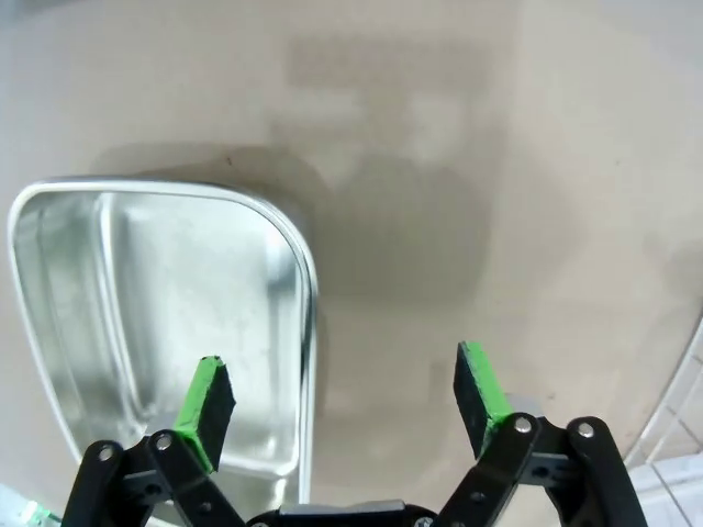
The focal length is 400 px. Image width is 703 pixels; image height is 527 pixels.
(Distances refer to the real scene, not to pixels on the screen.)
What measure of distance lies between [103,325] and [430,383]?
0.174m

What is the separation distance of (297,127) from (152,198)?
0.073 meters

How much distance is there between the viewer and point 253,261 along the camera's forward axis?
0.171 m

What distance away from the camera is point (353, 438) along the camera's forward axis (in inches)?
8.09

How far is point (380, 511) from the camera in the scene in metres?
0.071

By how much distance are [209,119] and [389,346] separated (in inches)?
5.04

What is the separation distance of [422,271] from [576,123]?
3.65 inches

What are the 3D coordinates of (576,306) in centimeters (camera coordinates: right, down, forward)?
(10.7, 1.7, 17.0)

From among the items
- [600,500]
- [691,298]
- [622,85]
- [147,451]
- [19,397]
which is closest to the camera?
[600,500]

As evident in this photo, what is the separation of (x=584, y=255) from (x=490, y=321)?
54mm

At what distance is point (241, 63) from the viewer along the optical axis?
5.54 inches

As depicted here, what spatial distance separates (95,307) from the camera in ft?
0.591

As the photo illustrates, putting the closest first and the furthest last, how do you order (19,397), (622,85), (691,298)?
(622,85)
(691,298)
(19,397)

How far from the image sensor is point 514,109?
0.141 meters

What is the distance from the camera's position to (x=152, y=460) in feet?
0.272

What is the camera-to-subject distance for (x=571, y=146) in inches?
5.67

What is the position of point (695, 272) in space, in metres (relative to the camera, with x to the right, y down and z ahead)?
(0.186, 0.001, 0.158)

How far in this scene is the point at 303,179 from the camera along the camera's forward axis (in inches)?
6.19

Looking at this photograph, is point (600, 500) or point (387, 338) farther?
point (387, 338)

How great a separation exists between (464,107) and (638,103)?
3.34 inches

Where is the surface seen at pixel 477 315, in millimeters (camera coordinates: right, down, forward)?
(57, 20, 174)

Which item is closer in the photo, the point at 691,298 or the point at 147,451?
the point at 147,451

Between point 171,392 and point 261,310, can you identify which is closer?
point 261,310
